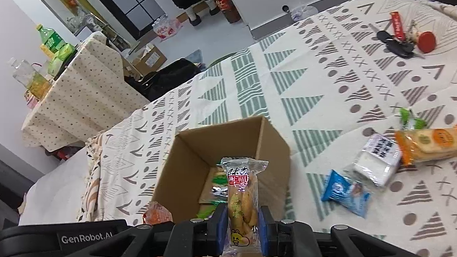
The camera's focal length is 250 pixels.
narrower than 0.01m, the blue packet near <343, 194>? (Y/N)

N

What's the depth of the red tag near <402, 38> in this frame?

0.347m

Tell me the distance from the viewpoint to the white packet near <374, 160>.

0.270m

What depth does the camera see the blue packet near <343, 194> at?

0.260m

